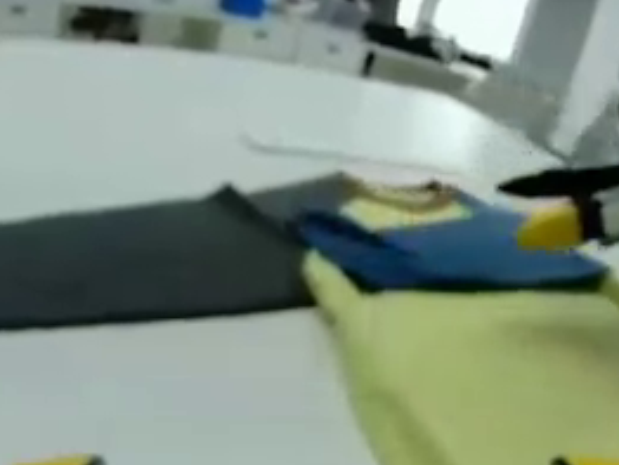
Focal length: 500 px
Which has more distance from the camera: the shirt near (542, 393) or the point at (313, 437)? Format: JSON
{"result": "shirt near (542, 393)"}
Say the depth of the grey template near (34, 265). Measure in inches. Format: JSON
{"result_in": 10.4}
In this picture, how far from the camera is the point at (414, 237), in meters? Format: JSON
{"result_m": 0.410}
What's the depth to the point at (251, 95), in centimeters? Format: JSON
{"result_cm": 76.1}
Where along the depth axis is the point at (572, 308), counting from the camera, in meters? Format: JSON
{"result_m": 0.372}
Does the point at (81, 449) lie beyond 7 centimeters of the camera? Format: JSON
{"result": true}
